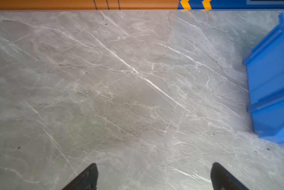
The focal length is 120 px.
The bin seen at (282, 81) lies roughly 10.9in from the fingertips.
